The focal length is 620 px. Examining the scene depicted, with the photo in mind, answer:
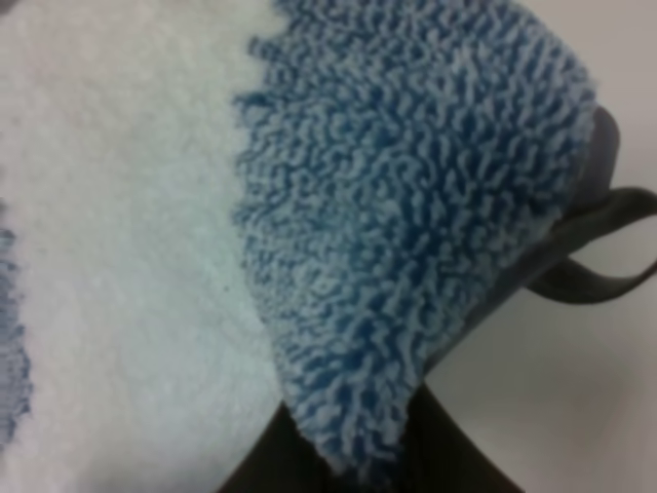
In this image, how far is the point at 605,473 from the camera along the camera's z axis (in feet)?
1.096

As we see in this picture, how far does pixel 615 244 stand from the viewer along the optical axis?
0.976 ft

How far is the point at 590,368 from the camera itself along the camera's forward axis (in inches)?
12.37

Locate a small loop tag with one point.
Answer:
[601, 280]

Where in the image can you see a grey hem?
(606, 144)

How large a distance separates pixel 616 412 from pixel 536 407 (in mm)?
48

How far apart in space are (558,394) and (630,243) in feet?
0.267

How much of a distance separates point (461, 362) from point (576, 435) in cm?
8.3

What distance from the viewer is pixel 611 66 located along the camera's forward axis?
0.276m

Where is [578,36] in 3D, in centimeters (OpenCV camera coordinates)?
(10.5, -9.0, 26.9)

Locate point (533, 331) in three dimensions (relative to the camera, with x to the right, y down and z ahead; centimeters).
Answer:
(9.6, 3.9, 30.0)

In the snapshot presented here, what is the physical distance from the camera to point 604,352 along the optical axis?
0.314 metres

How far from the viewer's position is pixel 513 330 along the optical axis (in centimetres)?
29.6

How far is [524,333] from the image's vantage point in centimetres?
29.8

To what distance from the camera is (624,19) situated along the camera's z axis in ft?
0.895

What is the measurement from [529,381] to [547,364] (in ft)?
0.041
